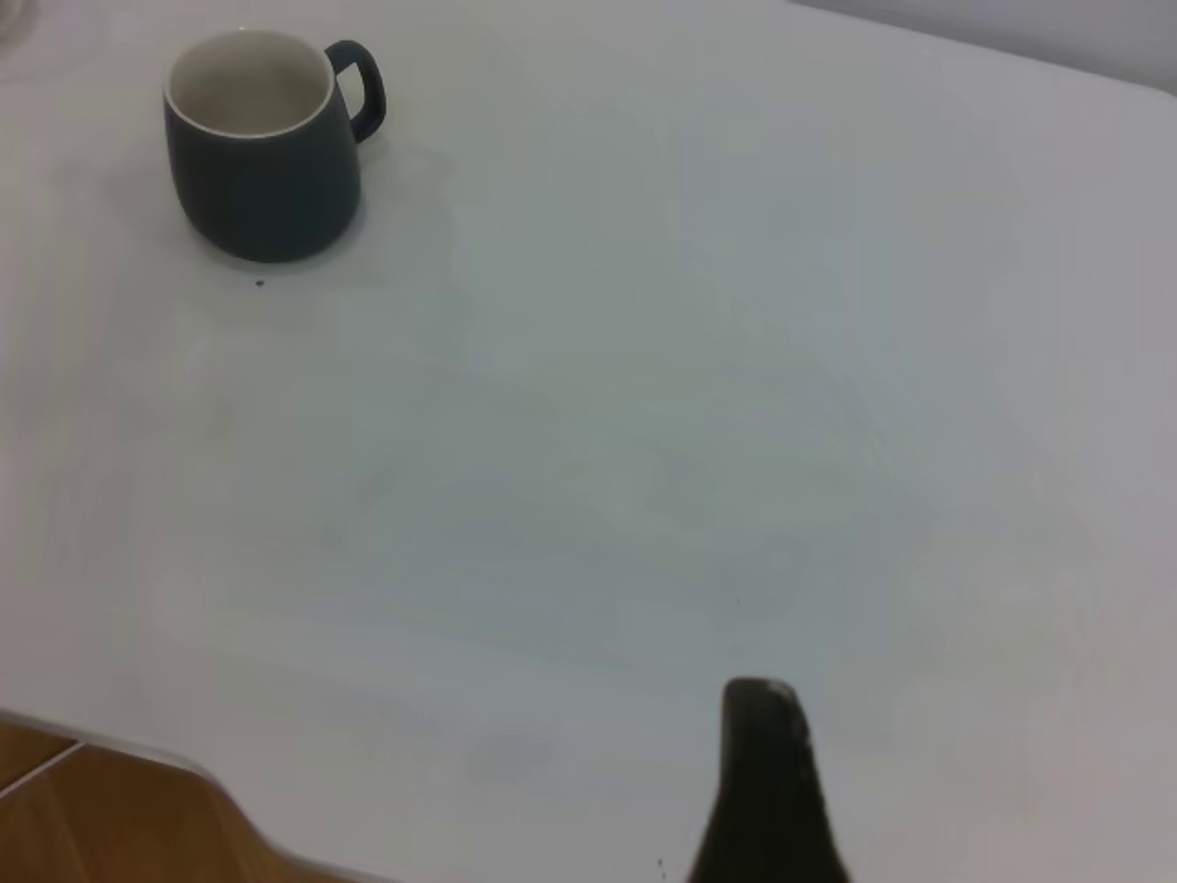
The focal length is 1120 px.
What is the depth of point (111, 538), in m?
0.51
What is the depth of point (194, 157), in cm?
54.0
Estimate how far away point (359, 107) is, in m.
0.64
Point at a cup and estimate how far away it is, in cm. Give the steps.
Location: (263, 137)
Edge pixels: (165, 134), (357, 157)
Size in the image = √((357 - 165)² + (157 - 134)²) = 193 px
True size ≈ 9.3 cm
Distance from the camera = focal length · true size / size in the image = 1120 · 9.3 / 193 = 54.0 cm
